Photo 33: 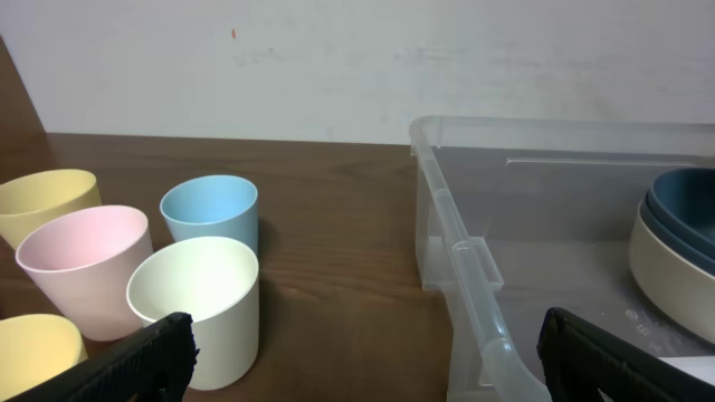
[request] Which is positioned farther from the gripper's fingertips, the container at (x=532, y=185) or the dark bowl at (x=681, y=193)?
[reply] the dark bowl
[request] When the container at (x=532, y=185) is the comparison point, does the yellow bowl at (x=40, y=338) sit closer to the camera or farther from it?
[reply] closer
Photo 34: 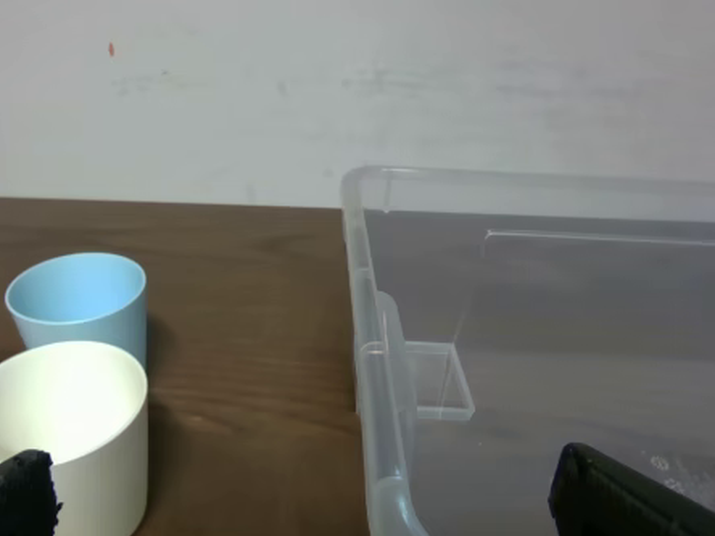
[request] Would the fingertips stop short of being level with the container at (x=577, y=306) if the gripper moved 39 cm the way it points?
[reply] no
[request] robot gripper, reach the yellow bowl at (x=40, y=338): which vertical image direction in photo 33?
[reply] down
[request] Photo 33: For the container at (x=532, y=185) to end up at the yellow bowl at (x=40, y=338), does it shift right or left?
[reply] left
